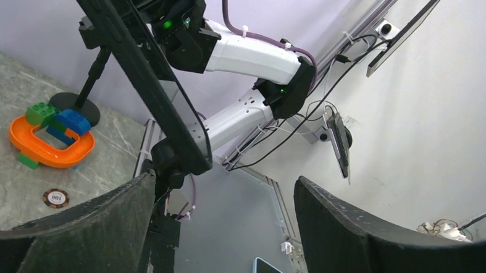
Question: What's the z-distance of the marble at <11, 186> from the camera? Reply in plain English.
Answer: Looks like 423 mm.

Question: What's the lateral misalignment of the marble at <11, 186> relative to the jaws? Reply in plain English.
Answer: 355 mm left, more or less.

